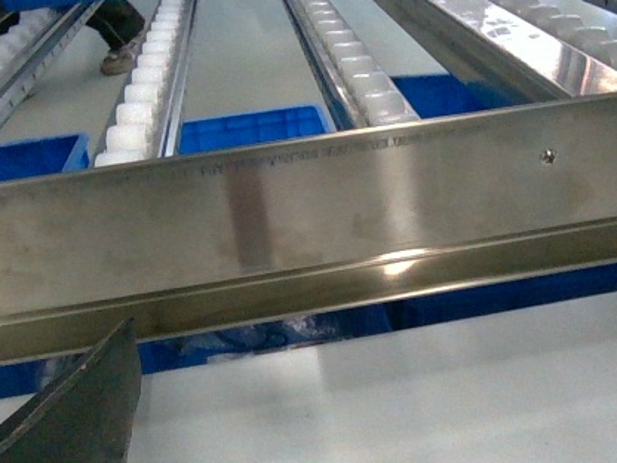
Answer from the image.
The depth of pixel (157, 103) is 39.3 centimetres.
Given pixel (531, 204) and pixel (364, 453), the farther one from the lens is pixel (364, 453).
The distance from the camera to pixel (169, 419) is 35.4 centimetres.
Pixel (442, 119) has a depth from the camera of 24.4 centimetres.
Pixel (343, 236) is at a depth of 27.3 centimetres.
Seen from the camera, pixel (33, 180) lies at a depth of 23.8 centimetres.
